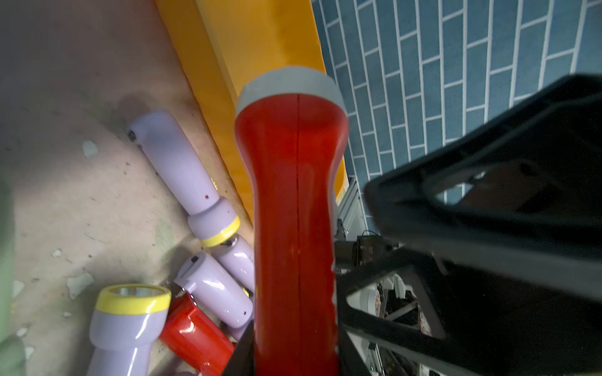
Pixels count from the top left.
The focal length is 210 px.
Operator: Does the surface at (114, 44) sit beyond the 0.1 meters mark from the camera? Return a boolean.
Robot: true
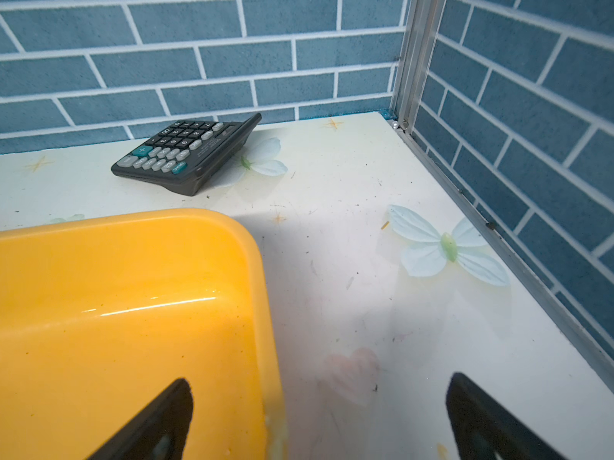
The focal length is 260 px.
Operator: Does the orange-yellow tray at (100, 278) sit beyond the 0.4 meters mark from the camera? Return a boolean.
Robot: false
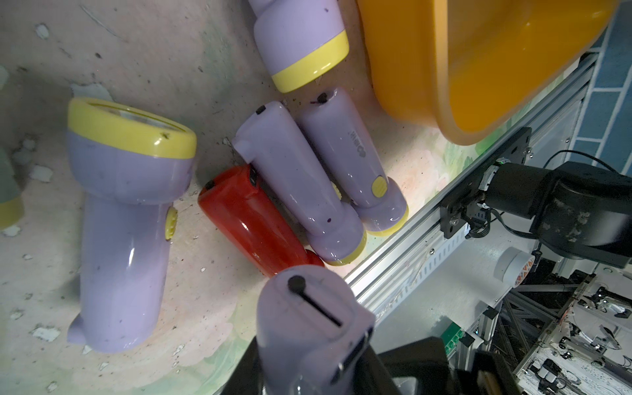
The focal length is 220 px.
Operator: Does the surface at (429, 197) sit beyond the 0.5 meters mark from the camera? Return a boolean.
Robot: false
